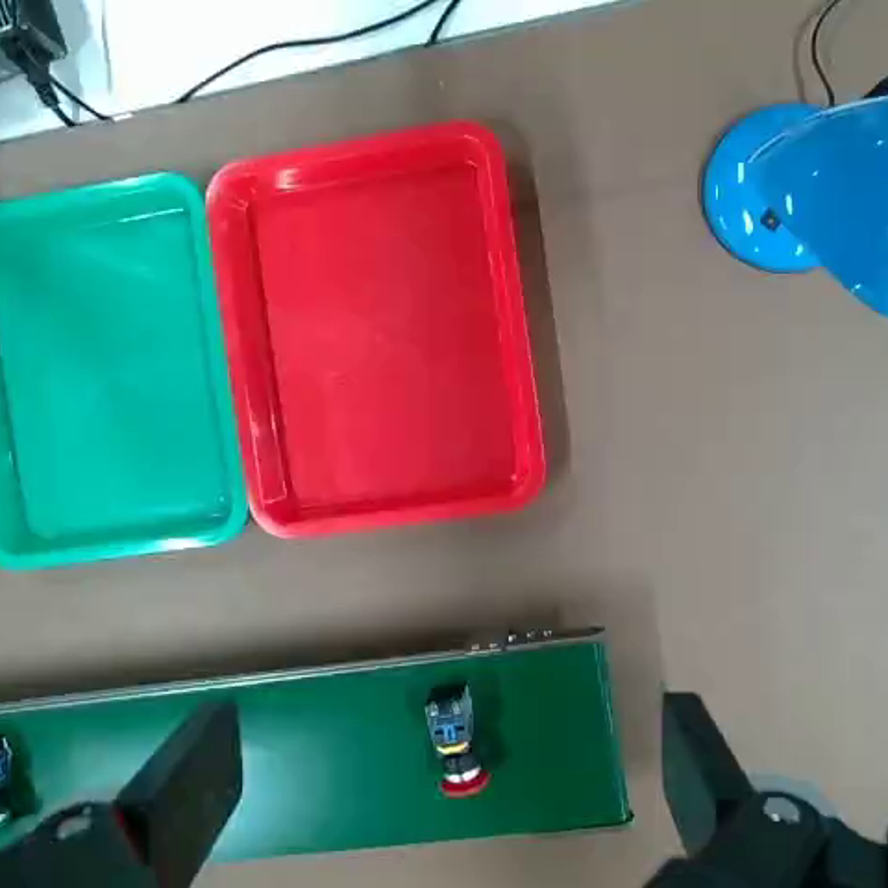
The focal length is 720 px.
Report the horizontal and vertical correction that brings the gripper in line with the blue lamp. Answer in centimeters. A rough figure will do. -> 17 centimeters to the right / 15 centimeters up.
Is the blue lamp beyond where the jaws end up after a 30 centimeters advance along their pointing direction? -> No.
